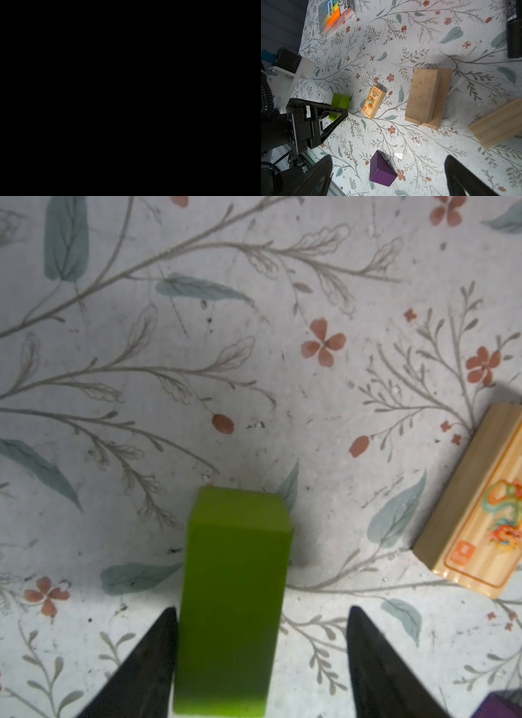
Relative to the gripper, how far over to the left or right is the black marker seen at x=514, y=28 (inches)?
Right: 5.9 inches.
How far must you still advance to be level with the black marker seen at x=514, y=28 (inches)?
3.5 inches.
